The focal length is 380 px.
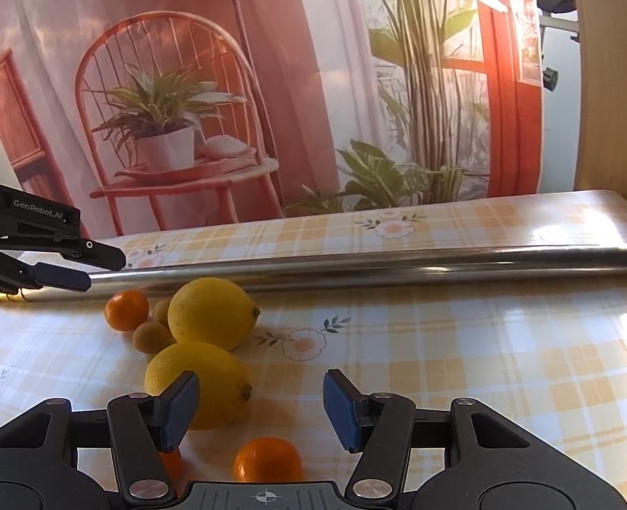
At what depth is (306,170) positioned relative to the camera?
2.344 feet

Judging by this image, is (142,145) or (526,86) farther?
(142,145)

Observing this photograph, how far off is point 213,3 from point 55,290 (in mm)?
521

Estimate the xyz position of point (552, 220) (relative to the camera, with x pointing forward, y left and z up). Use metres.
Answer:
(0.346, -0.256, 0.041)

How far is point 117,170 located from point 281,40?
46.4 cm

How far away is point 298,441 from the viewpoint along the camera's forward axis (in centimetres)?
20.0

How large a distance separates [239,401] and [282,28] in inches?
22.84

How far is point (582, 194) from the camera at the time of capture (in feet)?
1.276

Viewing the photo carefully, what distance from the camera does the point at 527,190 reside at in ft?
2.025

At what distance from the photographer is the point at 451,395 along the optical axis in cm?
20.9

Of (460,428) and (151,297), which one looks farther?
(151,297)

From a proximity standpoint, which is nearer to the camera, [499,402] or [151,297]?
[499,402]

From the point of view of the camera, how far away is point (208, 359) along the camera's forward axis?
0.662 feet

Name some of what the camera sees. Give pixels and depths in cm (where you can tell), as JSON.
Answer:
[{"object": "lemon", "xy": [203, 388]}, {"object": "orange", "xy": [268, 459], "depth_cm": 16.0}, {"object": "pole", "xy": [380, 267], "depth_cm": 28.9}]

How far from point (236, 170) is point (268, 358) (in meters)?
0.539

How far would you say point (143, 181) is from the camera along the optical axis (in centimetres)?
77.0

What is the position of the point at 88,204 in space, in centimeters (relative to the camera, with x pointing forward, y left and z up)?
(81.9, 55.0, 13.7)

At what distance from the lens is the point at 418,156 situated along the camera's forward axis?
645 millimetres
